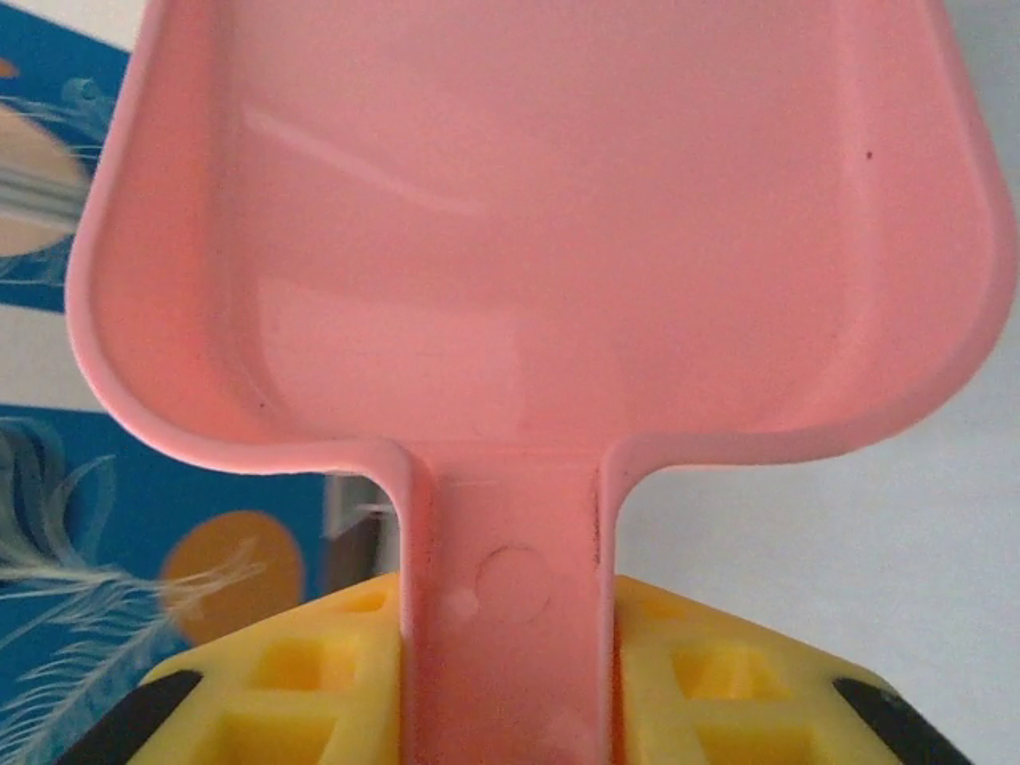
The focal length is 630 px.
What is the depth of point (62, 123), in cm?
58.1
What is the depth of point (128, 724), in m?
0.06
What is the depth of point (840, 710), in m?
0.06
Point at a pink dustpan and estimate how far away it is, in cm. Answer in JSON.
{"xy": [525, 238], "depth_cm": 12.0}
